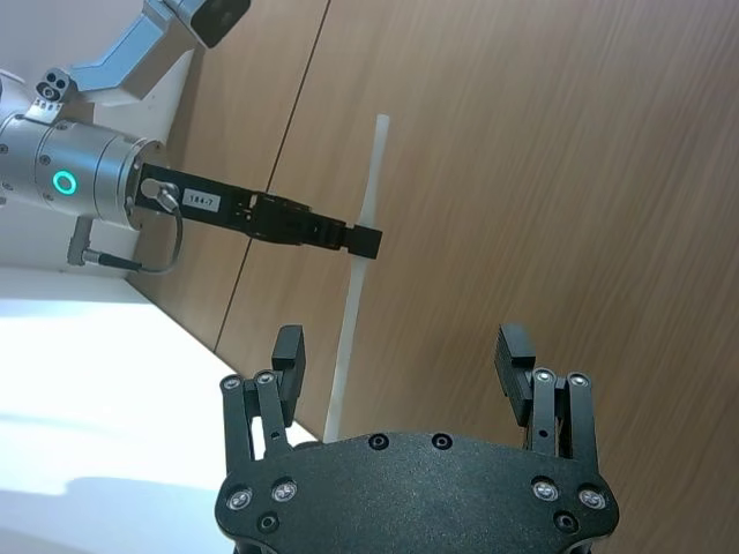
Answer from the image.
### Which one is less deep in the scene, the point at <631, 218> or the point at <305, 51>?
The point at <631, 218>.

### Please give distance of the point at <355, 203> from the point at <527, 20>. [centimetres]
Approx. 32.6 cm.

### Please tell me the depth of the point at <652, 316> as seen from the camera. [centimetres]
Approx. 40.6 cm.

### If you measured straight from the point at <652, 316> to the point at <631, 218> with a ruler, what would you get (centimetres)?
Approx. 9.5 cm.

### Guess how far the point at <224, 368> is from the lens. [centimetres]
Approx. 81.2 cm.

